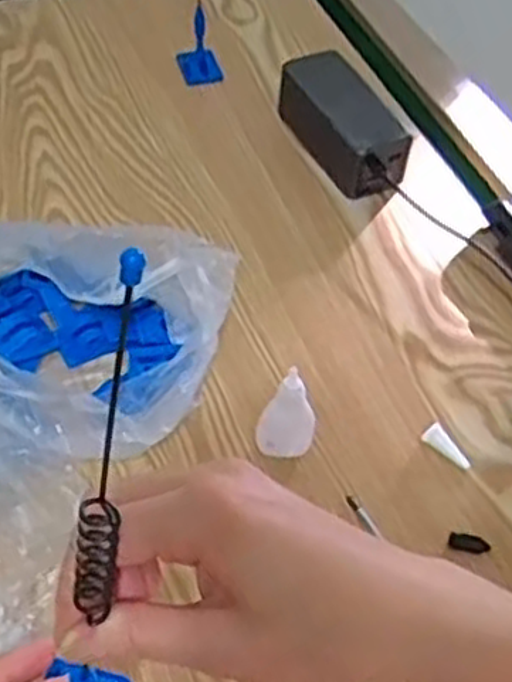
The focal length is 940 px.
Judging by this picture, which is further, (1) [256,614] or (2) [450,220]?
(2) [450,220]

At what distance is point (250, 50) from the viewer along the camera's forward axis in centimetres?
89.3

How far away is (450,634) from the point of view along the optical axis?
11.74 inches

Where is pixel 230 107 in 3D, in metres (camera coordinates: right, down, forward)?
(-0.023, -0.204, 0.836)

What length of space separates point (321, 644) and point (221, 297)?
31.9 centimetres

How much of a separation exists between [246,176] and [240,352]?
7.25 inches

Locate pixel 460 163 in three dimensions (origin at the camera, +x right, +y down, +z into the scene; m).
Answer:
(0.168, -0.146, 0.805)

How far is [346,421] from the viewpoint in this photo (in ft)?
2.04

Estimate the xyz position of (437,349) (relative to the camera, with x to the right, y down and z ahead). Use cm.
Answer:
(12.7, 0.7, 67.4)

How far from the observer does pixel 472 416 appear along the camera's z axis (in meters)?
0.64

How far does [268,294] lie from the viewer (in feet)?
2.27

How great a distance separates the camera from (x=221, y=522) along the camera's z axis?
0.28 meters

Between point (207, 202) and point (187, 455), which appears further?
point (207, 202)

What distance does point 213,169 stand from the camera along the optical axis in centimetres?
78.1

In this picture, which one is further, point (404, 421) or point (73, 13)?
point (73, 13)

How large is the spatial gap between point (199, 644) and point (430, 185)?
576 millimetres

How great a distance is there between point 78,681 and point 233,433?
0.29 metres

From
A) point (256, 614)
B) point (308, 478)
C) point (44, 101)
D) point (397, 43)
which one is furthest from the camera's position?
point (397, 43)

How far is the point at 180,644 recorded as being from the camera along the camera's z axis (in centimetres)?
29.2

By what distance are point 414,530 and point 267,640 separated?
1.021 ft

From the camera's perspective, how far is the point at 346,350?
663 millimetres

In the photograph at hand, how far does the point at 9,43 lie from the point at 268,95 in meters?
0.25

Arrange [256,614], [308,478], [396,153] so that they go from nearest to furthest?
1. [256,614]
2. [308,478]
3. [396,153]
